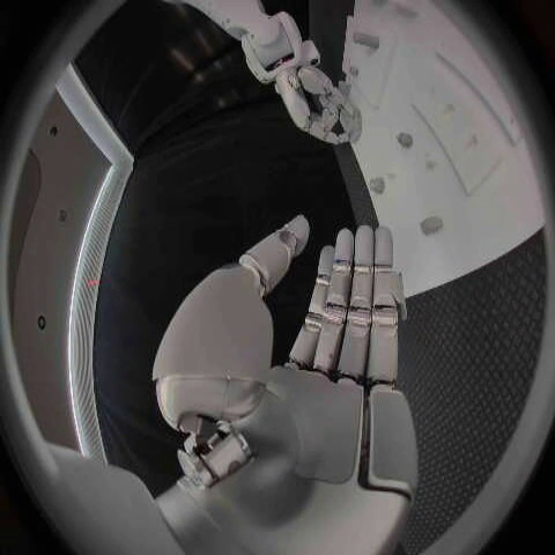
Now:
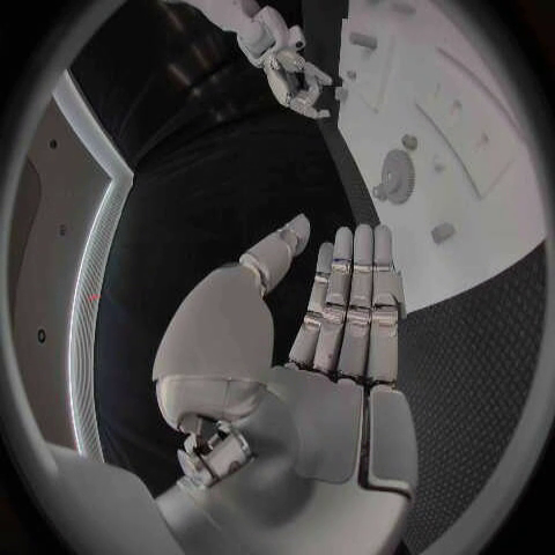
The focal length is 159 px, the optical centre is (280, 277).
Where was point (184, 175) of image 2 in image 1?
[185, 161]
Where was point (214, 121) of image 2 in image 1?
[216, 107]
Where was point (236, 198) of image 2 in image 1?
[237, 185]
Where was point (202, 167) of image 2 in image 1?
[203, 153]
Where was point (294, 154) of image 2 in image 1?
[295, 144]
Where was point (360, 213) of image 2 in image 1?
[358, 204]
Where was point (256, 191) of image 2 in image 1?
[256, 179]
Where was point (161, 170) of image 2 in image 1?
[161, 156]
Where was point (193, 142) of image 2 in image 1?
[194, 129]
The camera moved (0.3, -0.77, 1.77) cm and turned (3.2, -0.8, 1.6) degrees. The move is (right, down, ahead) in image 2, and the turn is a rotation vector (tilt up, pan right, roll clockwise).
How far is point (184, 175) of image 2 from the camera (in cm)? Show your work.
Same point in image 1: (185, 161)
Lens distortion: too large to triangulate
Estimated depth ~ 97.9 cm
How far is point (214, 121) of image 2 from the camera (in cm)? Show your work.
Same point in image 1: (216, 107)
Lens distortion: too large to triangulate
Estimated depth ~ 103.8 cm
